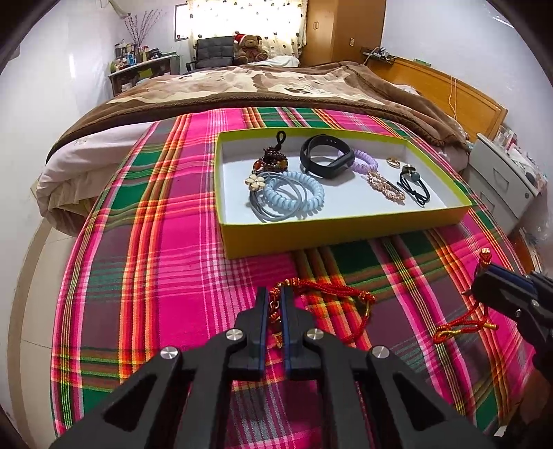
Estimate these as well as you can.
Input: Where along the depth axis is point [266, 111], counting from the camera?
Output: 35.4 cm
Input: From where the camera stands, is the bed at [277, 86] or point [196, 288] closer?
Output: point [196, 288]
Input: please estimate depth for the tray at [345, 229]
Output: 14.3 cm
Input: i need the depth for point [263, 199]
Output: 18.5 cm
Input: Please report the distance between the lens and point [150, 191].
Output: 18.9 cm
Input: What depth does the camera see point [296, 337] at?
Output: 7.6 cm
